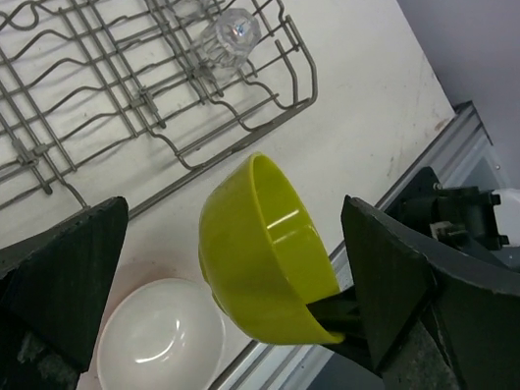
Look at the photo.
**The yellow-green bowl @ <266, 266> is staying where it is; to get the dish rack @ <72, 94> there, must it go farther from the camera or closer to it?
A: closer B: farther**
A: closer

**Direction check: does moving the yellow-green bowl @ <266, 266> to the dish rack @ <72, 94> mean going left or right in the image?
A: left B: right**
A: left

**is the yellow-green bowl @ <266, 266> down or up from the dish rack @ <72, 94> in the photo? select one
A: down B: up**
A: down

